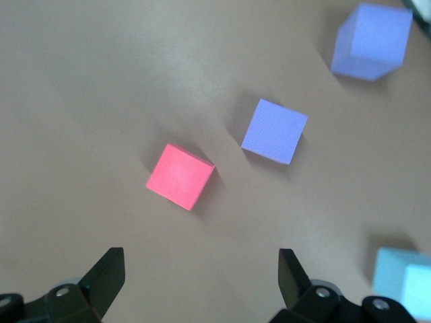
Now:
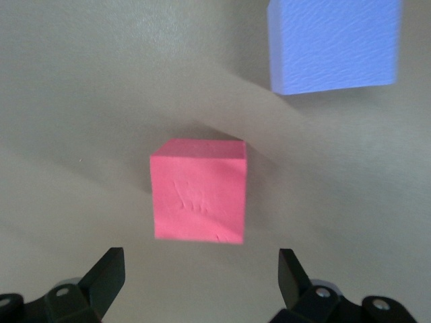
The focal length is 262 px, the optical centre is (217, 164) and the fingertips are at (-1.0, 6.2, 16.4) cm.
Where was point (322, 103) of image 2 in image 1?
[263, 165]
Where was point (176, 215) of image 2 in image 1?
[163, 179]
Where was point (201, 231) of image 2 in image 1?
[171, 193]
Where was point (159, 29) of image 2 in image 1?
[200, 90]
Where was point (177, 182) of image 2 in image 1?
[173, 163]
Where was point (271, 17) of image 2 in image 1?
[254, 112]
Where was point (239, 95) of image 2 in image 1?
[224, 140]
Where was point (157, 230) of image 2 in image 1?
[149, 182]
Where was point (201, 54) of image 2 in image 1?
[214, 111]
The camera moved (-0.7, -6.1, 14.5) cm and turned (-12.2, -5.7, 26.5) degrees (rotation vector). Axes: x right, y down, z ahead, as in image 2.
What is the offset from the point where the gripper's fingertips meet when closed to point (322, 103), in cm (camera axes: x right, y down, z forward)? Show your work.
Match in image 1: (263, 165)
Lens distortion: small
Without the rotation = (263, 165) rotated by (12.2, 5.7, -26.5) degrees = (274, 82)
Disparity in x = 274 - 322 = -48 px
Pixels from centre = 274 - 217 = 57 px
Depth = (focal length · move right - pixels from centre · move ahead) / disparity = (262 · (-0.7) - 57 · 14.5) / (-48) = (-183.4 - 826.5) / (-48) = -1009.9 / (-48) = 21.0 cm
Right of the camera = (x - centre x) · depth / focal length = (322 - 217) · 21.0 / 262 = 8.4 cm
Down from the camera = (y - centre y) · depth / focal length = (103 - 164) · 21.0 / 262 = -4.9 cm
From the fingertips = (right, down, depth) - fingertips = (8.4, -4.9, 21.0) - (-1.0, 6.2, 16.4) = (9.4, -11.1, 4.6) cm
Between the fingers? no
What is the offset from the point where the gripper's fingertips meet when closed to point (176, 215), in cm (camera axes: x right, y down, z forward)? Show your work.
Match in image 1: (163, 179)
Lens distortion: small
Without the rotation = (163, 179) rotated by (12.2, 5.7, -26.5) degrees = (188, 141)
Disparity in y = 141 - 215 = -74 px
Pixels from centre = 141 - 164 = -23 px
Depth = (focal length · move down - pixels from centre · move ahead) / disparity = (262 · (-6.1) - (-23) · 14.5) / (-74) = (-1598.2 - (-333.5)) / (-74) = -1264.7 / (-74) = 17.1 cm
Right of the camera = (x - centre x) · depth / focal length = (176 - 217) · 17.1 / 262 = -2.7 cm
Down from the camera = (y - centre y) · depth / focal length = (215 - 164) · 17.1 / 262 = 3.3 cm
From the fingertips = (right, down, depth) - fingertips = (-2.7, 3.3, 17.1) - (-1.0, 6.2, 16.4) = (-1.7, -2.9, 0.7) cm
Between the fingers? no
